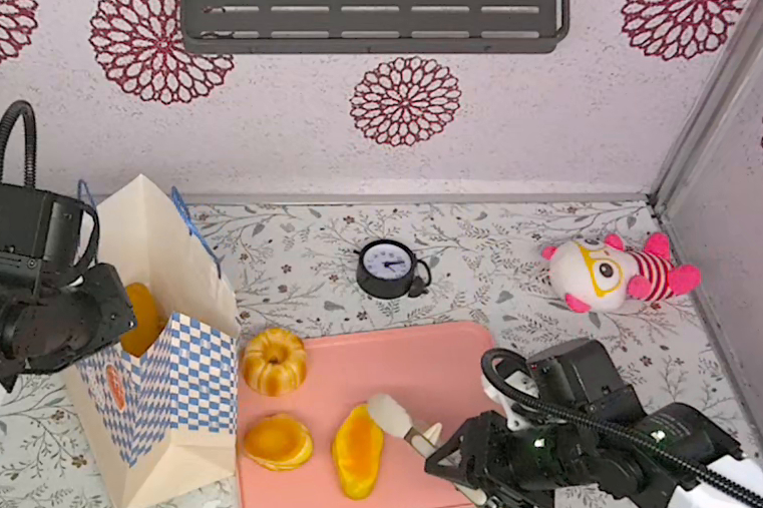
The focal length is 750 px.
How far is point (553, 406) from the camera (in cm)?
64.1
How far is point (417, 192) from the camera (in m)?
1.275
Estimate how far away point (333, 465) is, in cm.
91.9
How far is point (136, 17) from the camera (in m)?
1.032
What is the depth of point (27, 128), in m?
0.632
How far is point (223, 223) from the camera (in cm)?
121.4
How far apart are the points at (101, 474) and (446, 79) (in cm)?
74.1
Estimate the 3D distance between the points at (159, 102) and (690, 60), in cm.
78.9
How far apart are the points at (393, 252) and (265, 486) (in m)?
0.413
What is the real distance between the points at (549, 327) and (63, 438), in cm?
69.3
